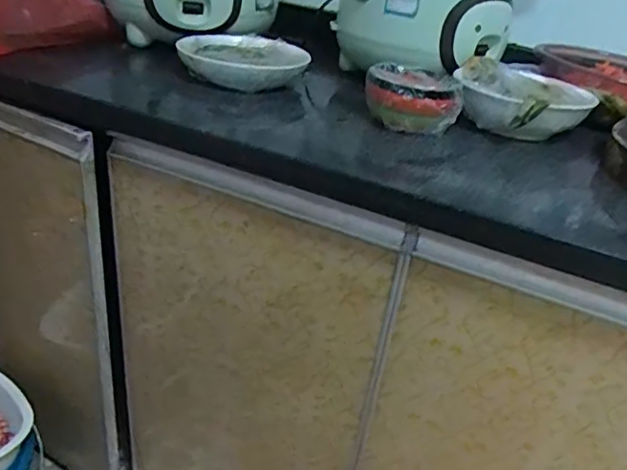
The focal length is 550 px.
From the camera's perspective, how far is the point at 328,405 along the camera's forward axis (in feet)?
2.387

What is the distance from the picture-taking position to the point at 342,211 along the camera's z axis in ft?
1.956

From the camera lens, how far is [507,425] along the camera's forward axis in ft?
2.026

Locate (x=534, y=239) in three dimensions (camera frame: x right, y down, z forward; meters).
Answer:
(0.193, 0.004, 0.478)

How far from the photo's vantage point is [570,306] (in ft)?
1.709

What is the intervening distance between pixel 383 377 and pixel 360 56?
1.495 ft

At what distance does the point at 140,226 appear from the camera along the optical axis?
0.746 metres

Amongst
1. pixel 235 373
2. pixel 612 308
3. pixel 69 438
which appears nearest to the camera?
pixel 612 308

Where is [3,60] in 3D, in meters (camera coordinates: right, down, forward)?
(-0.420, -0.236, 0.743)

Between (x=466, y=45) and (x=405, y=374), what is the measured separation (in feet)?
1.491

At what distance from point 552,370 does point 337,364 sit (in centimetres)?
25.2

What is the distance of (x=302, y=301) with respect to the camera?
676mm

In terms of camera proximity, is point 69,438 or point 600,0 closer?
point 600,0

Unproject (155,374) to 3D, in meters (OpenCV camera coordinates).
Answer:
(-0.253, 0.224, 0.877)

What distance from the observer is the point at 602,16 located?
34.25 inches

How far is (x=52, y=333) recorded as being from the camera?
3.291 ft

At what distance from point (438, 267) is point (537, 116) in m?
0.228

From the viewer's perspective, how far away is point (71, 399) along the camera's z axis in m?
1.032

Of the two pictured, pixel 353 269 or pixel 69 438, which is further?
pixel 69 438

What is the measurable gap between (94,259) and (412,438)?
49.0 centimetres

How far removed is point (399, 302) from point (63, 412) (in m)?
0.778

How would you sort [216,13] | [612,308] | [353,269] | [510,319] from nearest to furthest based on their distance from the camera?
[612,308] < [510,319] < [353,269] < [216,13]

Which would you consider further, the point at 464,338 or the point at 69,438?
the point at 69,438
